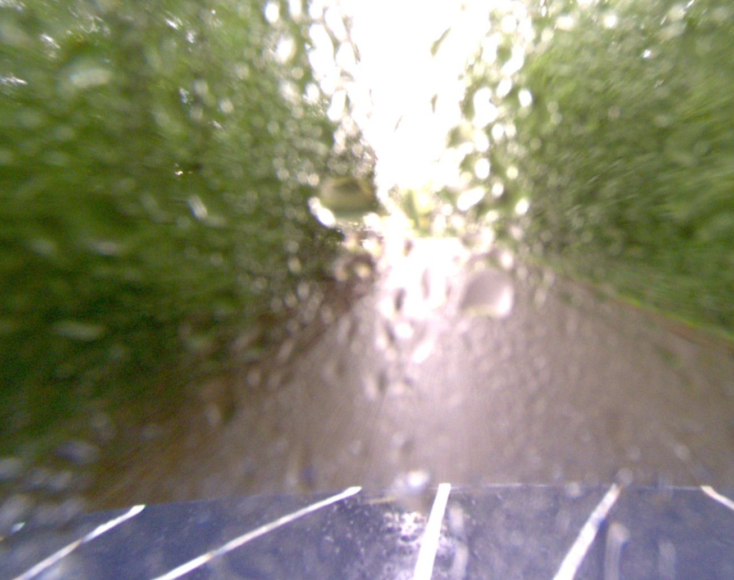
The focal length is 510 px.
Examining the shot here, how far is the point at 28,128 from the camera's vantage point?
1109 centimetres

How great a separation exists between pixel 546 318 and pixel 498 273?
6565 mm

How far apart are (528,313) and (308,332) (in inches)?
145

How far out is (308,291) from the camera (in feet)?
40.2

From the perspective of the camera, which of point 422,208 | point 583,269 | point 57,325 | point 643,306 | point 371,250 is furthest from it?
point 422,208

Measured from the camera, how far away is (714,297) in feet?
22.8

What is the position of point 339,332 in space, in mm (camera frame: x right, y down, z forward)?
(-377, 642, 8287)

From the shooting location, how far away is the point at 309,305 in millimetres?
10920

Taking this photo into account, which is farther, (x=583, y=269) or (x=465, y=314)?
(x=583, y=269)

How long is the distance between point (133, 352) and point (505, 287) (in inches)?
322

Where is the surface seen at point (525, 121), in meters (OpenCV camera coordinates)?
(4.60, -4.86, 13.92)

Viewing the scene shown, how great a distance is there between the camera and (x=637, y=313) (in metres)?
8.77

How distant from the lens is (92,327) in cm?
708

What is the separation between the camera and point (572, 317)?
8099 millimetres

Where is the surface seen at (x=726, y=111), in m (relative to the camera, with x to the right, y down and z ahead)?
(5.12, -2.50, 6.36)

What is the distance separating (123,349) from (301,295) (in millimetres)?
5614

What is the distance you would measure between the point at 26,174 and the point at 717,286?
54.8ft

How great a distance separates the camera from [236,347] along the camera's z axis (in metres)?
6.60

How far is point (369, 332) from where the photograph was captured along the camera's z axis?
26.1ft

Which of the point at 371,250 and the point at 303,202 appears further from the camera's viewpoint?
the point at 371,250

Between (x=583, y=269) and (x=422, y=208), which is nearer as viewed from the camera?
(x=583, y=269)

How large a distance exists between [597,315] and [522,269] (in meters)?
7.82

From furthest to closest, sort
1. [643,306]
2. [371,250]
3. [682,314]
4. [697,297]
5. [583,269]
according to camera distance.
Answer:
1. [371,250]
2. [583,269]
3. [643,306]
4. [682,314]
5. [697,297]
